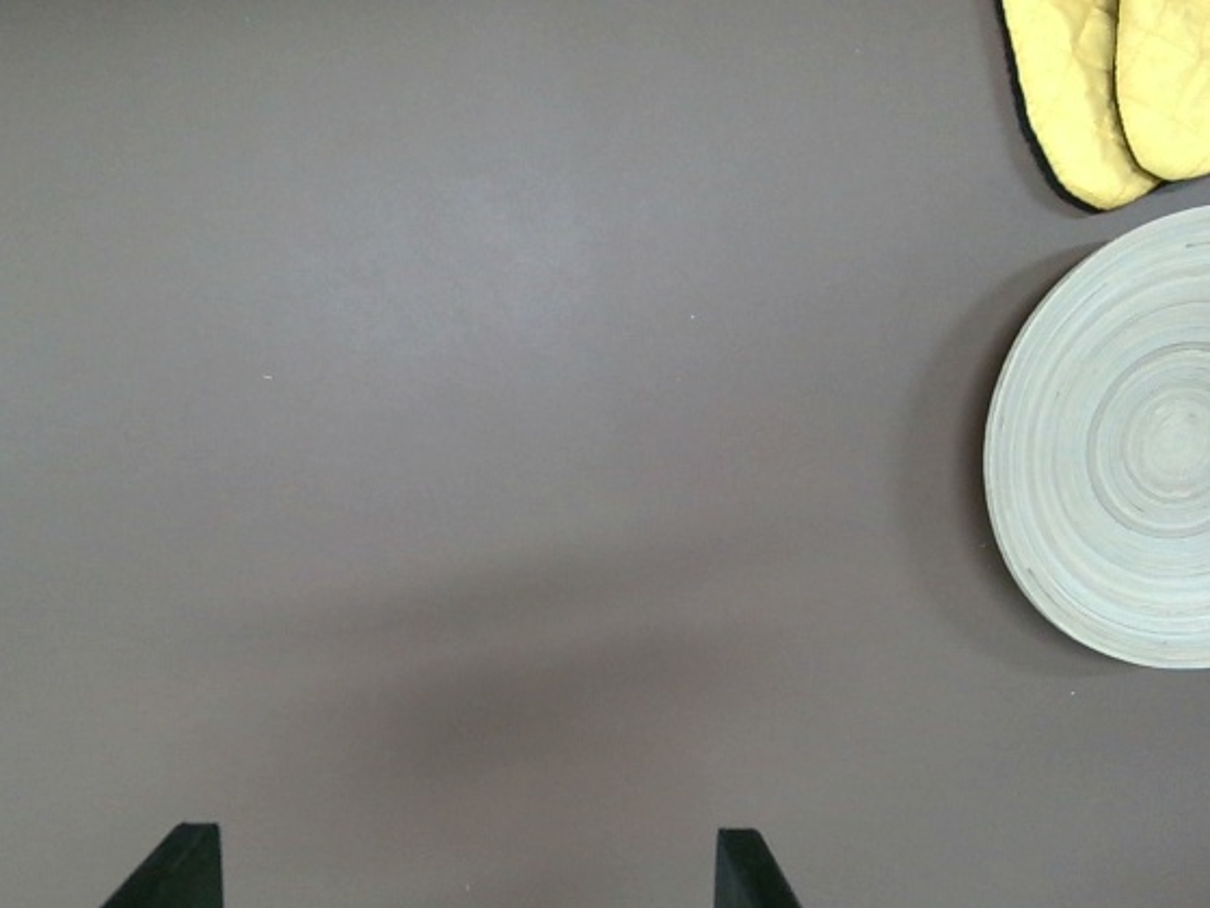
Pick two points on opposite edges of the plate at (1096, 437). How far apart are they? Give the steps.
True size ≈ 26.0 cm
Edges: (1096, 254), (1096, 649)
Apparent size = 649 − 254 = 395 px
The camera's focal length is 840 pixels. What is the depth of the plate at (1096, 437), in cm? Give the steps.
Depth = focal length × true size / apparent size = 840 × 26.0 / 395 = 55.3 cm
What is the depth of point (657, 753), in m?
0.593
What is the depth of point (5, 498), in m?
0.555
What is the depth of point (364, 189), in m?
0.529
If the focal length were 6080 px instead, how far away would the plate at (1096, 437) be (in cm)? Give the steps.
Depth = focal length × true size / apparent size = 6080 × 26.0 / 395 = 400.2 cm
